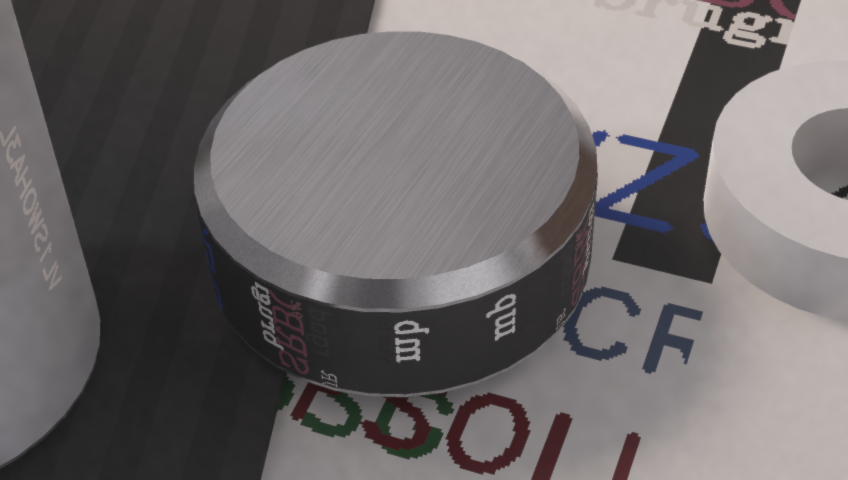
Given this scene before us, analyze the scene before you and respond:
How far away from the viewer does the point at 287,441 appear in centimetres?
29.4

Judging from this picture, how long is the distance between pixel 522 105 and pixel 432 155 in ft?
0.081

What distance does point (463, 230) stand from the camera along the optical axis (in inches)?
11.10

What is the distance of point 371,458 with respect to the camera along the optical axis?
0.290 m

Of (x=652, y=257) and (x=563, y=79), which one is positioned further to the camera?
(x=563, y=79)

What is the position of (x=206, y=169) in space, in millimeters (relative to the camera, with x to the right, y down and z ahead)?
(-45, -15, 298)

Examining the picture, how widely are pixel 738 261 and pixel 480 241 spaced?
72mm

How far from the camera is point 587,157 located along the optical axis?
29.8 centimetres

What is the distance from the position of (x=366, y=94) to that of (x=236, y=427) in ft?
0.252

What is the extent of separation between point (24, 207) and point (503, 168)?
9.6 cm

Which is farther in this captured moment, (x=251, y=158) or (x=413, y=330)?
(x=251, y=158)

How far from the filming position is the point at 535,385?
0.991ft

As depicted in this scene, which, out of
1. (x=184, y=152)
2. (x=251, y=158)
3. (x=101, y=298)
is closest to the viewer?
(x=251, y=158)

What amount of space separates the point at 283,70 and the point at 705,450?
122mm

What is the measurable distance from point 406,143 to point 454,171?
0.044ft

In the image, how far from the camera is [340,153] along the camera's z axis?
299 millimetres

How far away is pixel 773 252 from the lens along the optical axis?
0.309m

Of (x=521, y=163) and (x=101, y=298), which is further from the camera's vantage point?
(x=101, y=298)

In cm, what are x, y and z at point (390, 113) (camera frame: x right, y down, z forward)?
(-0.7, -2.7, 30.7)

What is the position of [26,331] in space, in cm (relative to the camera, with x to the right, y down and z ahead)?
(-7.5, 1.7, 26.9)

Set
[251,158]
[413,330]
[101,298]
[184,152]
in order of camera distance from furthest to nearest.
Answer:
1. [184,152]
2. [101,298]
3. [251,158]
4. [413,330]

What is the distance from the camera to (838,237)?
303 millimetres

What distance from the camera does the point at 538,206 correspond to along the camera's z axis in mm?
286
